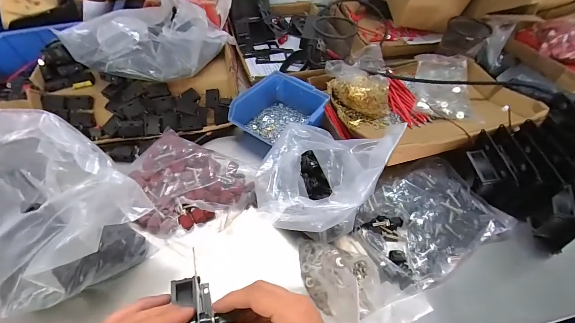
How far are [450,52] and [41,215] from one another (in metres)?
0.767

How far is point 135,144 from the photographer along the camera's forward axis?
47.8 cm

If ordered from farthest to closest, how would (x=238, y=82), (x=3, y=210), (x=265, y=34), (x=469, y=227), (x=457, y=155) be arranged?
(x=265, y=34)
(x=238, y=82)
(x=457, y=155)
(x=469, y=227)
(x=3, y=210)

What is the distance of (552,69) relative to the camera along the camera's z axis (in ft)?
1.985

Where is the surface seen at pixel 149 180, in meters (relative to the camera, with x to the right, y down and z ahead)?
(-0.196, 0.027, 0.408)

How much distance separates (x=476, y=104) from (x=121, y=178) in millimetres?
605

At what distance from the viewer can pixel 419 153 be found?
1.419ft

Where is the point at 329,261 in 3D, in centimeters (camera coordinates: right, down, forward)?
(5.4, 12.8, 36.6)

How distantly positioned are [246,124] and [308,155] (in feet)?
0.518

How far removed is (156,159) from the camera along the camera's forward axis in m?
0.434

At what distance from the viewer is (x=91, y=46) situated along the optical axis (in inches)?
16.94

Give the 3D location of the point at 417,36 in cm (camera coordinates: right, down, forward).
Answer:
(33.1, -32.0, 73.3)

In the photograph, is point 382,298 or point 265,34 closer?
point 382,298

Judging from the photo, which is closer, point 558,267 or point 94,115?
point 558,267

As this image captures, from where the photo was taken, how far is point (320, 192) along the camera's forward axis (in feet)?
1.291

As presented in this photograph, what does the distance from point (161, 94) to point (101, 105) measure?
0.099 m

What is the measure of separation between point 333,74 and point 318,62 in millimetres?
90

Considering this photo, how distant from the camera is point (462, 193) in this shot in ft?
1.398

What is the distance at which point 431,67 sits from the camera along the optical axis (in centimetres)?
57.6

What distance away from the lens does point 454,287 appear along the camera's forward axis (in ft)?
1.186

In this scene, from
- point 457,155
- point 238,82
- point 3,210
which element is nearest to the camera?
point 3,210

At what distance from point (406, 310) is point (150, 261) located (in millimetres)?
312

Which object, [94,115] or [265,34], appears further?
[265,34]
